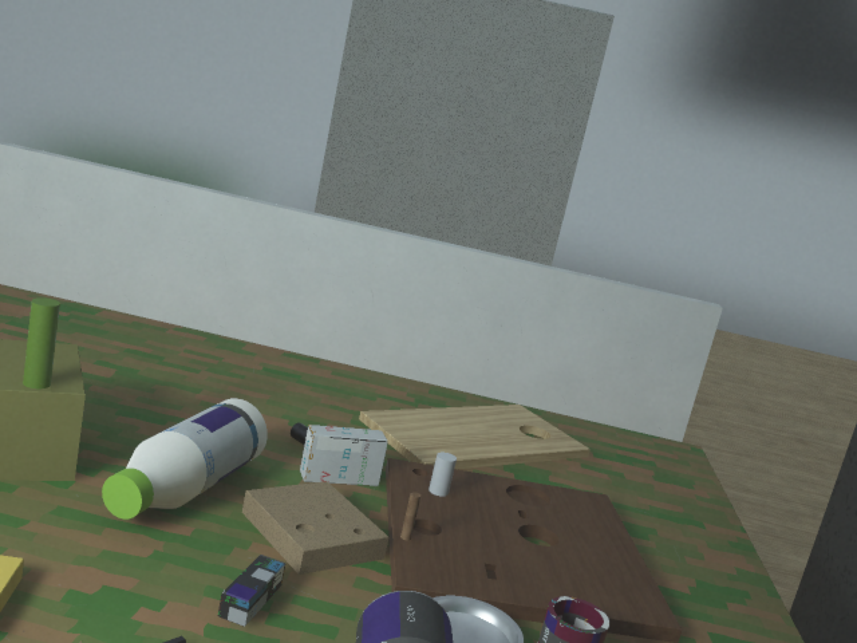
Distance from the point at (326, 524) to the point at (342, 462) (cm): 10.2 centimeters
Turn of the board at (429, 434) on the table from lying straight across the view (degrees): 34 degrees
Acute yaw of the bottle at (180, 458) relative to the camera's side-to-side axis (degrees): 71 degrees
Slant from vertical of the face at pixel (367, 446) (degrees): 1 degree
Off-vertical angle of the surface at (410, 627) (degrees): 84 degrees
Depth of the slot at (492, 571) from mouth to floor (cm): 0.5 centimeters
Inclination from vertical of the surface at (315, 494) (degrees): 90 degrees
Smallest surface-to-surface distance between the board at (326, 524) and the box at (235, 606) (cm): 1.9 centimeters
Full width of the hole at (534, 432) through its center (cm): 3.2 centimeters
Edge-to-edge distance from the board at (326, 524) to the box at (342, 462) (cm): 3.1 centimeters
